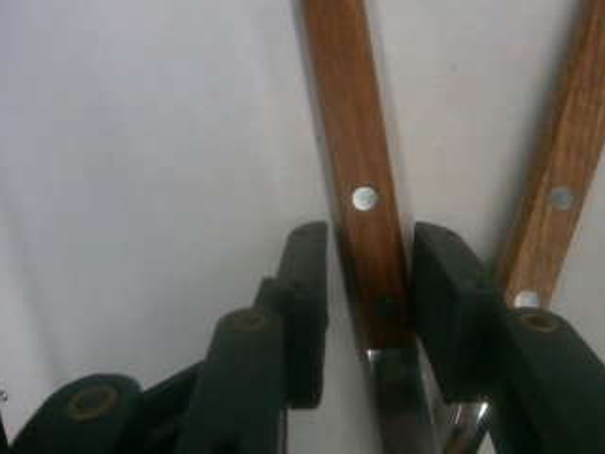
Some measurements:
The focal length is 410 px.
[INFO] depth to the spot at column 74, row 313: 115 millimetres.
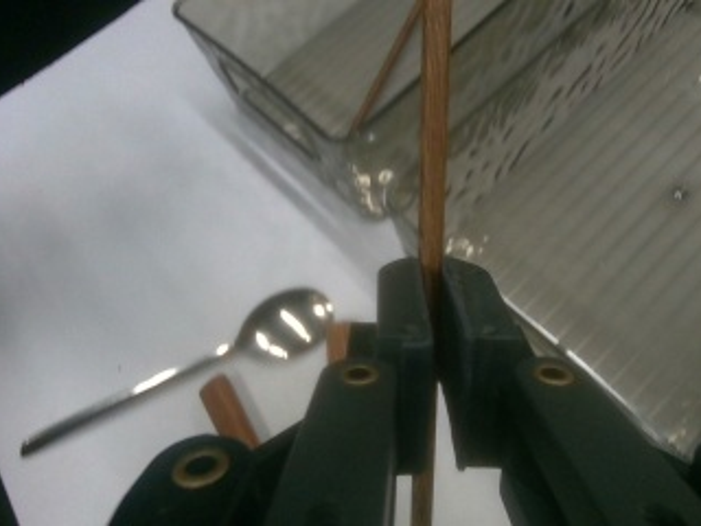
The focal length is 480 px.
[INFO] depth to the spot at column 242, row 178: 311 millimetres.
